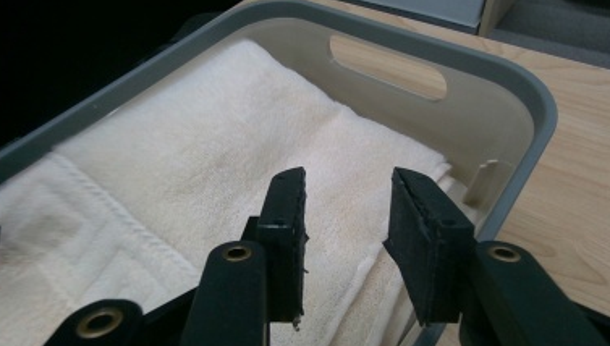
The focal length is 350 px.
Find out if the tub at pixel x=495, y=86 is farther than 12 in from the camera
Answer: no
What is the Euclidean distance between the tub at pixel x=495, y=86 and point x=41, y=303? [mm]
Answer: Estimated: 212 mm.
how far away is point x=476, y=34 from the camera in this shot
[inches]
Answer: Approximately 48.7 in.
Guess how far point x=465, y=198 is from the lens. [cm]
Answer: Estimated at 20.7 cm.
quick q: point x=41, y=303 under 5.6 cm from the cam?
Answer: no
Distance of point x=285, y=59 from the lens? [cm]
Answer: That's 25.2 cm.
